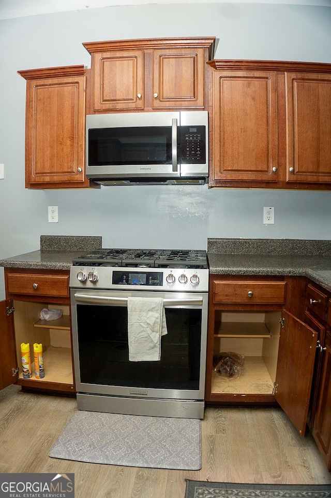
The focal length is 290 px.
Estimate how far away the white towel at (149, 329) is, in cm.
159.9
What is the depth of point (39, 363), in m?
1.850
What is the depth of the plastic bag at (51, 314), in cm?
212.3
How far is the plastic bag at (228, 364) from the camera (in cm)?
196.1
